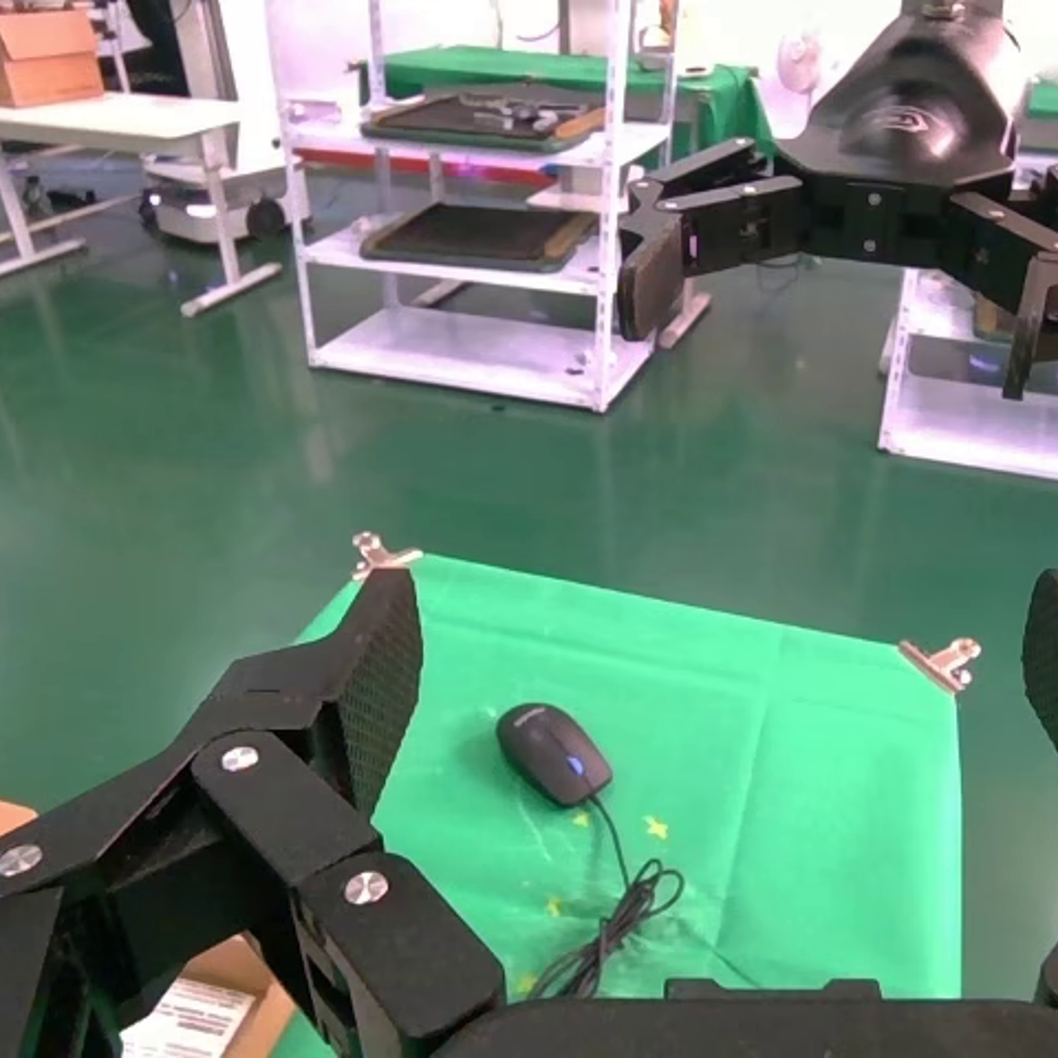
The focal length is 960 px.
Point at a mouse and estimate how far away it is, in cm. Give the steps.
Location: (547, 748)
Edges: (511, 710), (593, 793)
Span in the image = √((593 - 511)² + (793 - 710)²) = 117 px
Physical span ≈ 9.2 cm
Distance = focal length · physical span / span in the image = 960 · 9.2 / 117 = 75.5 cm
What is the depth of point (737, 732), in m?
0.780
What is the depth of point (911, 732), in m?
0.792
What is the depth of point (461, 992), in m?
0.076
